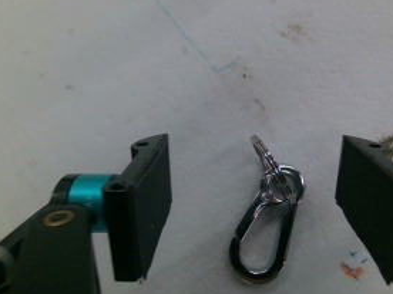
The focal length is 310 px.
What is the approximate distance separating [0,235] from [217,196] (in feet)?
0.32

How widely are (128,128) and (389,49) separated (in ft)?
0.42

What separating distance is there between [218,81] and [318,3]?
0.213ft

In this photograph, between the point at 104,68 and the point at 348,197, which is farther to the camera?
the point at 104,68

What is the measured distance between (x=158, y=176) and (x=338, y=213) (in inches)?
3.14

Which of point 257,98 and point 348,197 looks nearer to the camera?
point 348,197

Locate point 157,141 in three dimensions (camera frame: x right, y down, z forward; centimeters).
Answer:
(-1.2, -0.2, 9.9)

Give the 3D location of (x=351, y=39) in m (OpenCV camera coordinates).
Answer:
(0.074, -0.052, 0.141)

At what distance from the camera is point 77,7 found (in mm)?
167

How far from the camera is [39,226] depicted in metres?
0.07

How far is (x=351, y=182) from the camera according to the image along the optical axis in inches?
3.50

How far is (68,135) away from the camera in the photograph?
0.493 ft

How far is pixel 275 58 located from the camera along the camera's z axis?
0.473 ft

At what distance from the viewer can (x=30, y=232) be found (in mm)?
66

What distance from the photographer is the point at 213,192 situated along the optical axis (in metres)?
0.13

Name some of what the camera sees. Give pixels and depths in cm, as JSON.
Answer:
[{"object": "silver carabiner clip", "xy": [265, 218], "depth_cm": 12.9}]

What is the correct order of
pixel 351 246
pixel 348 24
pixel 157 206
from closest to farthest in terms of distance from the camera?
pixel 157 206 → pixel 351 246 → pixel 348 24

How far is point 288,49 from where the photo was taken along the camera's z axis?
0.14 metres
